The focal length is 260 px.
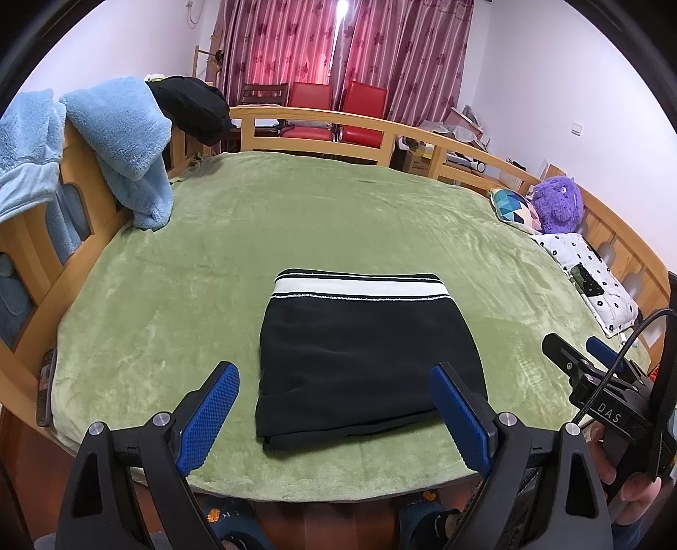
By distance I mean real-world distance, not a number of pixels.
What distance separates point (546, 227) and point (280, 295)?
148.2cm

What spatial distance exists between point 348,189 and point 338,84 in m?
1.70

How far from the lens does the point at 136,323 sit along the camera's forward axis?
0.36 meters

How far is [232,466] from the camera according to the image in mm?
249

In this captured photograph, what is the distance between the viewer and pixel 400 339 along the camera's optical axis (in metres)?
0.37

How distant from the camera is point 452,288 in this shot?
1.879 feet

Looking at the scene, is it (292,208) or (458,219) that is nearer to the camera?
(292,208)

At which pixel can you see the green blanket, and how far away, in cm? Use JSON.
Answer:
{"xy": [296, 220], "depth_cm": 69.1}

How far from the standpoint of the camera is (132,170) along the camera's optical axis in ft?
1.38

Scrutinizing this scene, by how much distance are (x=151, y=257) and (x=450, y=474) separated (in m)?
0.71

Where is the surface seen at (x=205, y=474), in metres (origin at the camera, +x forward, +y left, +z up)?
(0.232, 0.156, -0.220)

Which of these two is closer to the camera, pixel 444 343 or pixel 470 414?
pixel 470 414

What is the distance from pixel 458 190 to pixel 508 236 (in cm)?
38.1

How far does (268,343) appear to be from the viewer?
0.34m

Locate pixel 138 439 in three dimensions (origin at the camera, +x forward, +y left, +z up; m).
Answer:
(0.059, 0.066, -0.049)

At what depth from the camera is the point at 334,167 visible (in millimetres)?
1032

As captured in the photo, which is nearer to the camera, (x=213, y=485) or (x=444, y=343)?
(x=213, y=485)

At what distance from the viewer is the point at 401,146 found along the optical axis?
181.1cm

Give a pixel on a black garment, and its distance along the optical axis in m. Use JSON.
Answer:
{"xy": [191, 106], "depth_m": 0.585}
